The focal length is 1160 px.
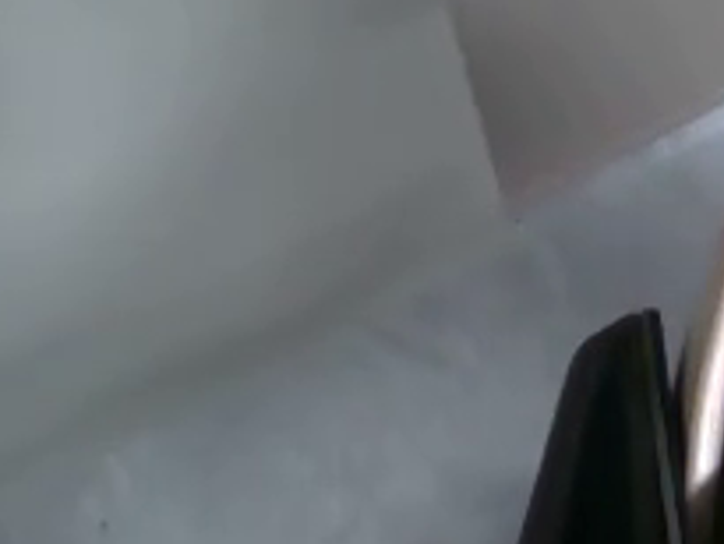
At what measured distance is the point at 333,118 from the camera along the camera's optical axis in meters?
0.373

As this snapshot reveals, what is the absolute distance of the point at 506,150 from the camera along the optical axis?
567 millimetres

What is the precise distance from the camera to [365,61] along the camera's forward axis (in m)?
0.349

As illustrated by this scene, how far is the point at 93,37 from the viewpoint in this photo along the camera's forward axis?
0.281 meters

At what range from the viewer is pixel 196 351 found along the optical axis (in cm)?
51.4

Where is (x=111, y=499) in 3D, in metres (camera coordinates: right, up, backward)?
(-0.142, -0.134, -0.702)

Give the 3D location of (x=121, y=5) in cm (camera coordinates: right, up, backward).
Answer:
(-5.0, 5.7, -27.5)

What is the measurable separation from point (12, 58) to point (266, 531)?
1.488ft

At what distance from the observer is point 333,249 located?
47.9 centimetres

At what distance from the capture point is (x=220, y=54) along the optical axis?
1.027ft

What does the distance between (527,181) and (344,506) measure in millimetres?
232

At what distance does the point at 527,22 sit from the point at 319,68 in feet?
0.847

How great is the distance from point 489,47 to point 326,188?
7.44 inches

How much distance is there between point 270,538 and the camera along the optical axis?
26.86 inches

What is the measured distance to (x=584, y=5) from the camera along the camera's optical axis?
0.572m

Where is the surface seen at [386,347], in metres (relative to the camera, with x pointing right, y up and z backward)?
(0.017, -0.045, -0.692)
